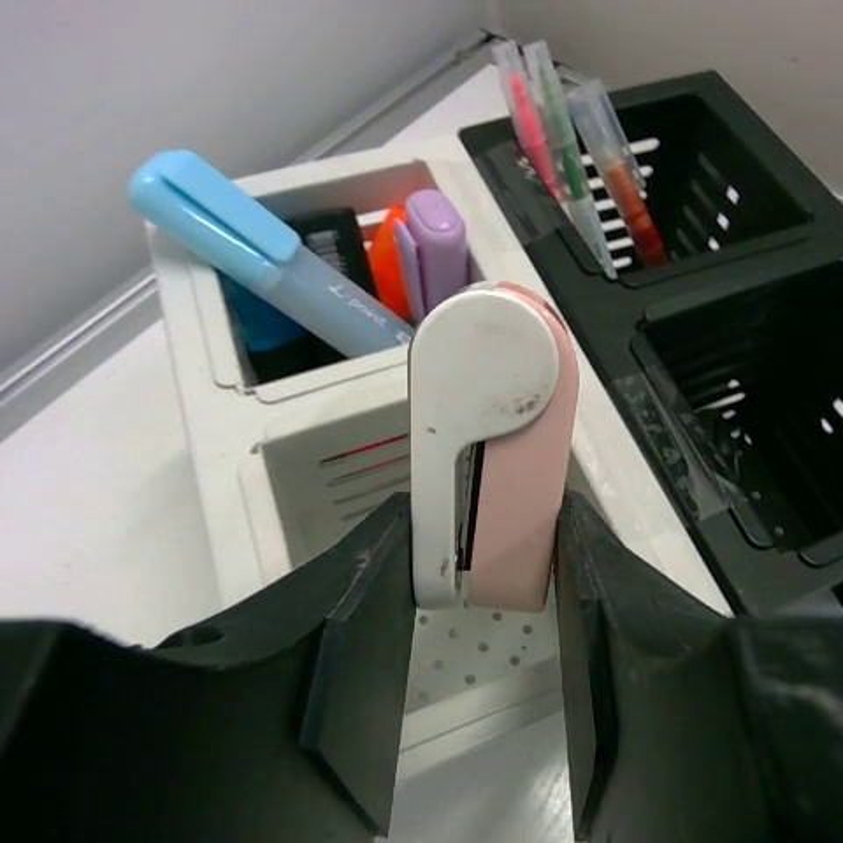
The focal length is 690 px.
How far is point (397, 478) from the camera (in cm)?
21.3
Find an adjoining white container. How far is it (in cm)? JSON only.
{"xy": [297, 455], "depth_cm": 18.0}
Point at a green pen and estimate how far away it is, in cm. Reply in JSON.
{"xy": [569, 174], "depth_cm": 24.4}
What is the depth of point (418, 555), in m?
0.128
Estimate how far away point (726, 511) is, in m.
0.167
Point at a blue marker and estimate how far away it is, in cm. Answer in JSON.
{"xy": [176, 188], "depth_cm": 18.4}
